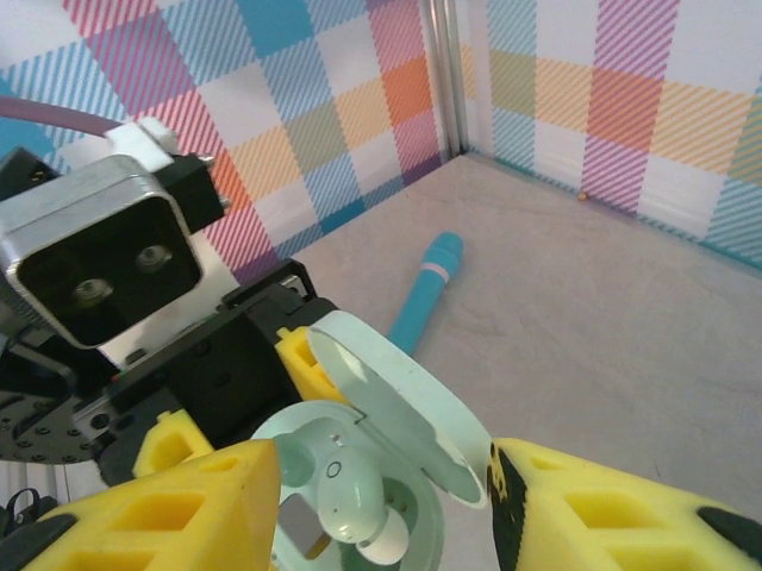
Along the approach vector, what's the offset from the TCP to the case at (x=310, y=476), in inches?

0.8 inches from the fingertips.

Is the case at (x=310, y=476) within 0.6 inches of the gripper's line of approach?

No

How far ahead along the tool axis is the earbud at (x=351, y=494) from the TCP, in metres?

About 0.007 metres.

